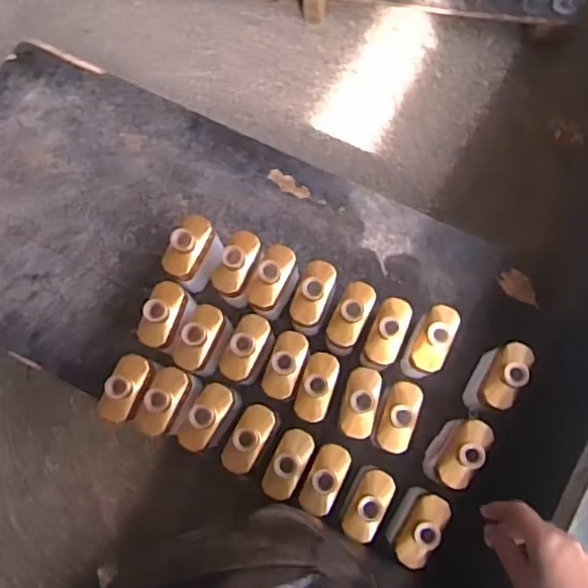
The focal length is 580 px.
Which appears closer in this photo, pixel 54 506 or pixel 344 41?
pixel 54 506

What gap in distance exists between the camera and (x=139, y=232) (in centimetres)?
120.4

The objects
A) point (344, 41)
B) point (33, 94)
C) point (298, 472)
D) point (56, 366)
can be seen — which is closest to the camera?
point (298, 472)

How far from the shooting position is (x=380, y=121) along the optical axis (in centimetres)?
163.2

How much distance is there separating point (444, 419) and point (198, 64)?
3.936 ft

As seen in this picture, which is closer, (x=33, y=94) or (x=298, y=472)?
(x=298, y=472)

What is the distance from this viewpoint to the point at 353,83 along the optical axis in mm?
1659

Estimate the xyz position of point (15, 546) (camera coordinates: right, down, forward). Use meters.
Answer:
(-0.632, 0.573, 1.322)

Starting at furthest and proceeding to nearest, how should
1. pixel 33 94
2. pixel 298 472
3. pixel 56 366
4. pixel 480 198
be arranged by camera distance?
pixel 480 198, pixel 33 94, pixel 56 366, pixel 298 472

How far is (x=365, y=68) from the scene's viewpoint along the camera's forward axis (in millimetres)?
1663

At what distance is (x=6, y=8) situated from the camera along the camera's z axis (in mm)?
1766

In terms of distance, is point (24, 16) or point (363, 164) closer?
point (363, 164)

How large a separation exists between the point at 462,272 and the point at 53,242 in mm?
834

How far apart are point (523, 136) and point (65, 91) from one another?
4.037 ft

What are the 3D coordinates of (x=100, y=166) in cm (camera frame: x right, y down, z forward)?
(-41.2, -27.2, 123.9)

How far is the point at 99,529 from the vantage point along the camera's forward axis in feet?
4.276

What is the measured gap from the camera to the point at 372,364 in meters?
0.991

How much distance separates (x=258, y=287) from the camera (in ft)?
3.372

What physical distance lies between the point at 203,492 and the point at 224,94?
1.063 m

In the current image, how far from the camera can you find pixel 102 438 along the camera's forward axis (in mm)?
1350

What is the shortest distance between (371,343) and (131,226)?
56.1cm

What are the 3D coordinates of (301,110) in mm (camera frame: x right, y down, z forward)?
(21, -515, 1634)

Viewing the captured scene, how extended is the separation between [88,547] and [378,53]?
4.873 feet
